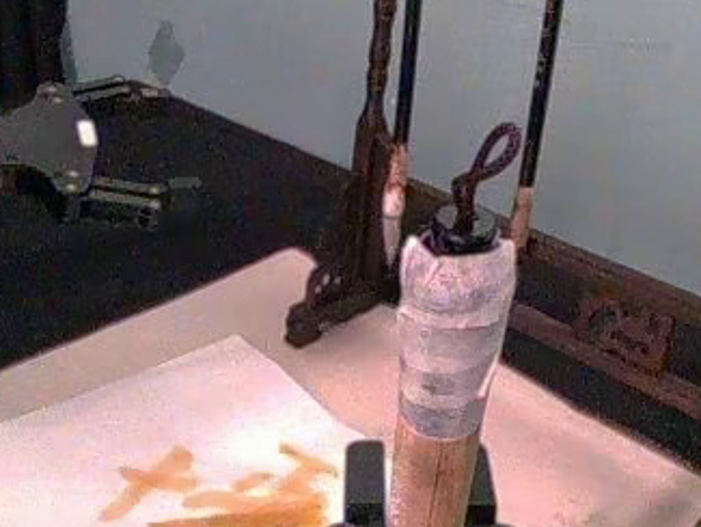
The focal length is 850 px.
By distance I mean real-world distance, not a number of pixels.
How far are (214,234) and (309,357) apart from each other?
17.4cm

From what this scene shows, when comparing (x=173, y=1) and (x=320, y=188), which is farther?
(x=173, y=1)

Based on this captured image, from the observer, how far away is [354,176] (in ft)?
1.666

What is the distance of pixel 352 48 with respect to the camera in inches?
29.04

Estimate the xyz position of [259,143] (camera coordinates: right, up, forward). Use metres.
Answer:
(-0.088, 0.117, 0.825)

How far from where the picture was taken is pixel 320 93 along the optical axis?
787 mm

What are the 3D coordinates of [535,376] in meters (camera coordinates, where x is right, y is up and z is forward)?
(0.110, -0.067, 0.509)

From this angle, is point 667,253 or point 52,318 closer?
point 52,318

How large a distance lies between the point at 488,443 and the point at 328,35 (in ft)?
1.418

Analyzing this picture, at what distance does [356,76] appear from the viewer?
745mm

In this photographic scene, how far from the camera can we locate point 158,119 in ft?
2.858

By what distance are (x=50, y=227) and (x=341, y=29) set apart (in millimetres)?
296

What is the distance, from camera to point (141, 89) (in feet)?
3.138

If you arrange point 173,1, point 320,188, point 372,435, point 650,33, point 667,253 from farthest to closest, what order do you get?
point 173,1
point 320,188
point 667,253
point 650,33
point 372,435

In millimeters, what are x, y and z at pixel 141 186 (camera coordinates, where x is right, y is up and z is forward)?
(-111, 41, 455)

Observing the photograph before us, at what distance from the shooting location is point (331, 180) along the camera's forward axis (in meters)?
0.753

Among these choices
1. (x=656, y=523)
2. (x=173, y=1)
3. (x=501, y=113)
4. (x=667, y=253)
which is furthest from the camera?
(x=173, y=1)

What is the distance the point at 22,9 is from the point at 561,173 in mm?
718

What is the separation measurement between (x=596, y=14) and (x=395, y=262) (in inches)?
8.94

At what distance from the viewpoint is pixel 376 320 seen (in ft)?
1.832

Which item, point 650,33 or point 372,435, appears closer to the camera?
point 372,435

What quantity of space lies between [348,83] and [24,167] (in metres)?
0.374

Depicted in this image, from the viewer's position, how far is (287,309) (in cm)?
56.8
